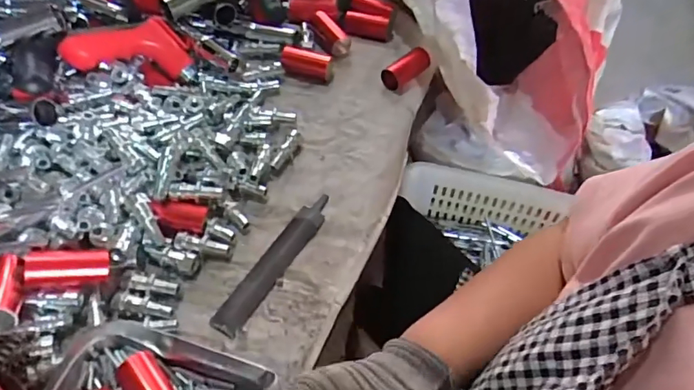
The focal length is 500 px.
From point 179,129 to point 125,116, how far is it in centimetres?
6.3

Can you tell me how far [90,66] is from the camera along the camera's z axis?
1.803 feet

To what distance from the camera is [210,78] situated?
58.6 cm

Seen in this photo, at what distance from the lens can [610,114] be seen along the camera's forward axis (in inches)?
42.53

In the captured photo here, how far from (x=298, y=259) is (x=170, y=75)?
300 mm

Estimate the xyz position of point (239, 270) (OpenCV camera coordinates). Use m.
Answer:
(-0.101, 0.071, 0.471)

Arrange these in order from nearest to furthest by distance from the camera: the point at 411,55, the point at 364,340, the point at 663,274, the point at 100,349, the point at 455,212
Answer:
1. the point at 663,274
2. the point at 100,349
3. the point at 411,55
4. the point at 364,340
5. the point at 455,212

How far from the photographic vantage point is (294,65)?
0.629 meters

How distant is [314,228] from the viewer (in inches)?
19.58

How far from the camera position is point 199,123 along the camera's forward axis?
0.532m

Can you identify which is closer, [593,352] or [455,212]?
[593,352]

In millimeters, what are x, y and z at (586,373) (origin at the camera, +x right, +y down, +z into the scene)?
(123, 92, 258)

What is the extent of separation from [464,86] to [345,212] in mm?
234

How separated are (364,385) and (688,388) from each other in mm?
168

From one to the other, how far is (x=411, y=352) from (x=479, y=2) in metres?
0.820

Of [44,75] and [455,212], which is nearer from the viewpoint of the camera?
[44,75]

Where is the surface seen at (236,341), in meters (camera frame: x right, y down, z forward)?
(-0.094, 0.124, 0.424)

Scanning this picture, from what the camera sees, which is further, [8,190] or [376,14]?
[376,14]

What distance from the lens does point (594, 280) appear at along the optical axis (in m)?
0.292

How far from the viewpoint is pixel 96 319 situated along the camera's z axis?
42.1 centimetres

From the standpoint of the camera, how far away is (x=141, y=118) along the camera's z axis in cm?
52.5

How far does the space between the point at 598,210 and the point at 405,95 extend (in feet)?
0.966

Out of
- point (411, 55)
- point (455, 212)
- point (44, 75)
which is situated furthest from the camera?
point (455, 212)
